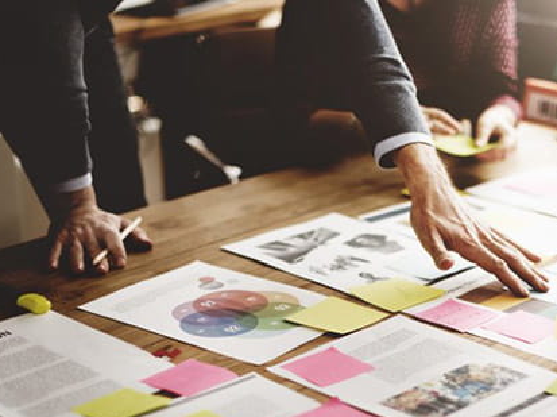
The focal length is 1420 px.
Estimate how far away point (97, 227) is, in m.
1.570
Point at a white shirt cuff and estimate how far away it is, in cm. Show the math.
Pixel: (397, 145)
Endpoints: (375, 157), (426, 134)
Size in the image = sqrt((426 - 375)^2 + (157 - 134)^2) = 56 px
True size ≈ 6.4 cm
Depth = focal length * true size / size in the image = 1420 * 6.4 / 56 = 162.3 cm
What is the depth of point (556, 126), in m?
2.054
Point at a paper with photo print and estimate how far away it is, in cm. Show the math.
Pixel: (341, 254)
Endpoints: (225, 246), (468, 265)
Size in the image = sqrt((468 - 225)^2 + (265 - 246)^2) = 244 px
True size ≈ 27.1 cm
Depth = focal length * true size / size in the image = 1420 * 27.1 / 244 = 157.7 cm
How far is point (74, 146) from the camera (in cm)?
161.0
